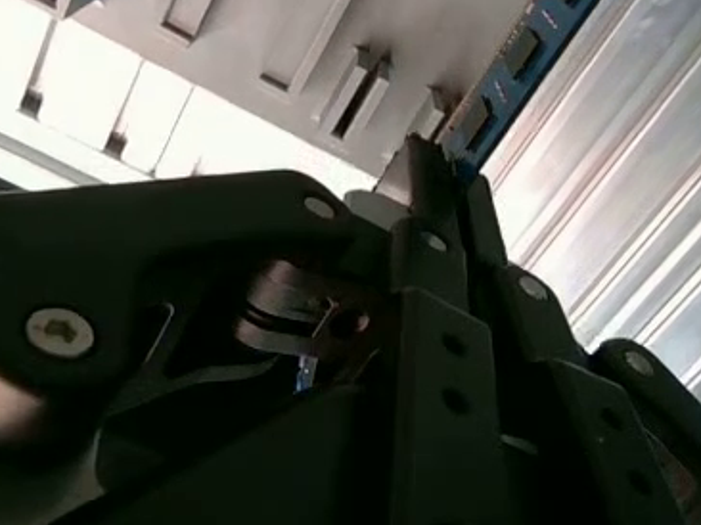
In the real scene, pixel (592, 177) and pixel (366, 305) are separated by 260 mm, point to point.
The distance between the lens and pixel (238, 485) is 72 mm.
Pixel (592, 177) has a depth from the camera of 347 mm.
